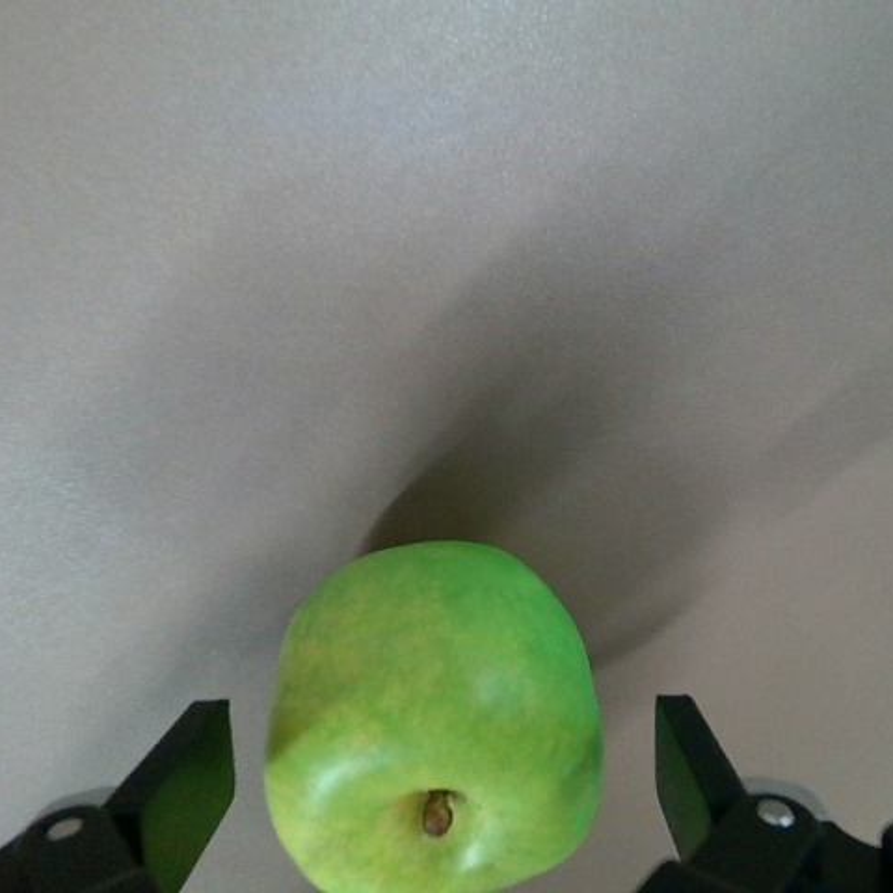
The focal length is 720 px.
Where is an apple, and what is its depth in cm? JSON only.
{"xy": [436, 754], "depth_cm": 14.4}
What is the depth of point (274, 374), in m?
0.178
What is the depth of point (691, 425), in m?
0.188
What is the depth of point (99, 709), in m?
0.209
